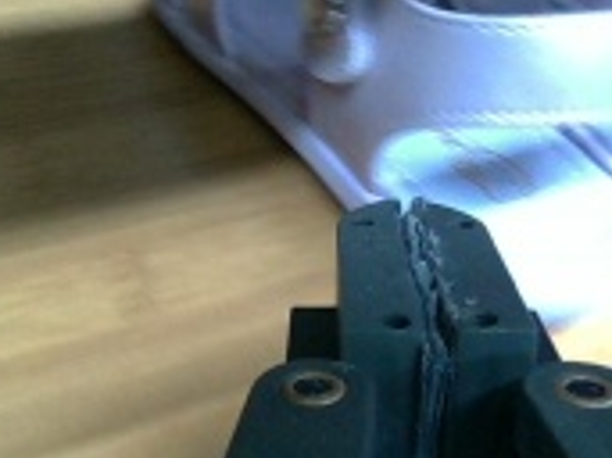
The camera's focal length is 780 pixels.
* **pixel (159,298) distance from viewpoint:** 15.1 centimeters
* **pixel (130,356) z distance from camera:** 14.1 centimeters
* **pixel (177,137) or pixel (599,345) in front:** Pixel (599,345)
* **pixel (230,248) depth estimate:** 16.2 centimeters
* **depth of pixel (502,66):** 13.2 centimeters
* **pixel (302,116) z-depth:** 17.3 centimeters
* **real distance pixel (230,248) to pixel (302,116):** 3.5 centimeters
